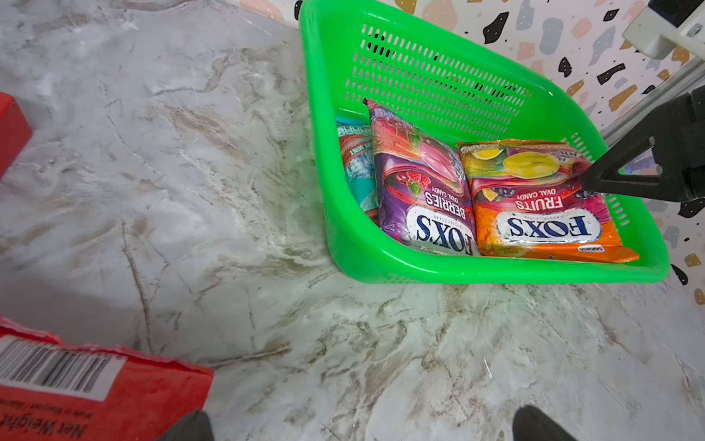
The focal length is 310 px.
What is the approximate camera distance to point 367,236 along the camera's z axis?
0.163 meters

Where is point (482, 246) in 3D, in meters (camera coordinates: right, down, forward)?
(0.117, 0.023, 0.275)

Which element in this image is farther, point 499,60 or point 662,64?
point 662,64

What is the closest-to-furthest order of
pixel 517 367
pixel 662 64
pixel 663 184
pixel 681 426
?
1. pixel 663 184
2. pixel 517 367
3. pixel 681 426
4. pixel 662 64

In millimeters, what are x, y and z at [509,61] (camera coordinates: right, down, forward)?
(182, -171, 372)

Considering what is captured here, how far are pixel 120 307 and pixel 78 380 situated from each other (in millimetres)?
63

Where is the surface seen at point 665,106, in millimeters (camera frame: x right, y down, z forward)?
(215, -72, 214)

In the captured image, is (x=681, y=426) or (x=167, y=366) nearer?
(x=167, y=366)

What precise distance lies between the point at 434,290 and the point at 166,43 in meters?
0.327

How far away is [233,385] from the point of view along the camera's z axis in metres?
0.185

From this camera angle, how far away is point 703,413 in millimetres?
355

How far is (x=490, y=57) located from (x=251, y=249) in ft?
1.057

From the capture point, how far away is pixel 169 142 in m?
0.256

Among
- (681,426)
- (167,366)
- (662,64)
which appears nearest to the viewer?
(167,366)

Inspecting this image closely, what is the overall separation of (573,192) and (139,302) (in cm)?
36.2

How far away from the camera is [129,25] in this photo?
30.2cm

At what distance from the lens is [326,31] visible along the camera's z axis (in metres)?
0.279

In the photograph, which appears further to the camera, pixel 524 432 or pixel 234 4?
pixel 234 4

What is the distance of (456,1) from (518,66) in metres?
0.139

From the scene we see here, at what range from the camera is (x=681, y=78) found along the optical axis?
1.912 feet

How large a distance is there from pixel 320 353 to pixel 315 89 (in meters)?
0.164

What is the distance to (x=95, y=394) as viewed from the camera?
0.127 meters

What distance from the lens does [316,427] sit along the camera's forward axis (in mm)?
189
